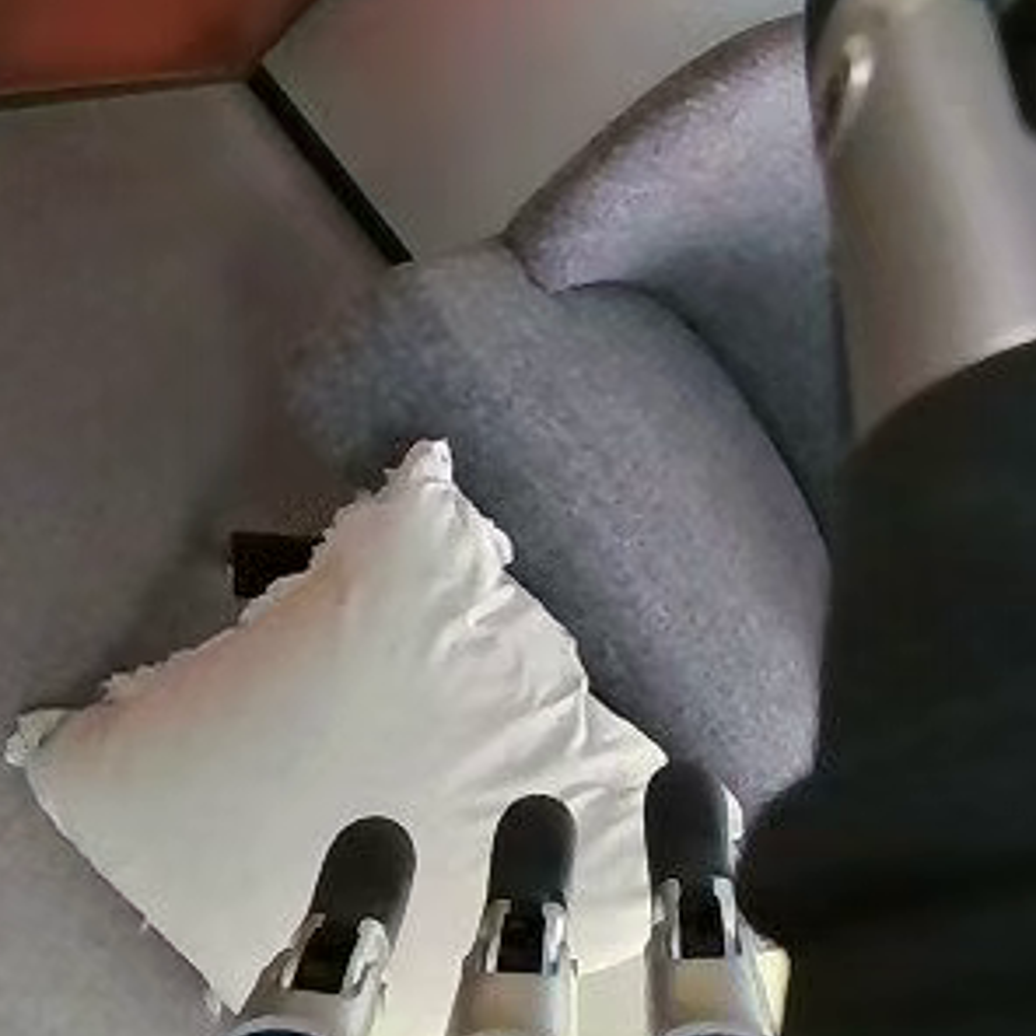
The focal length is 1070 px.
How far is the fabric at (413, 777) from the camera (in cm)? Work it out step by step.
Real size ~ 32.4 cm
Edges: (176, 943), (578, 663)
Apparent size = sqrt((578 - 176)**2 + (943 - 663)**2) = 490 px
Distance from the camera = focal length * real size / apparent size = 1070 * 32.4 / 490 = 70.8 cm
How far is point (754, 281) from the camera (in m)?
1.177
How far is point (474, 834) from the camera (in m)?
0.692
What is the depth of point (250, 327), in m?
1.164
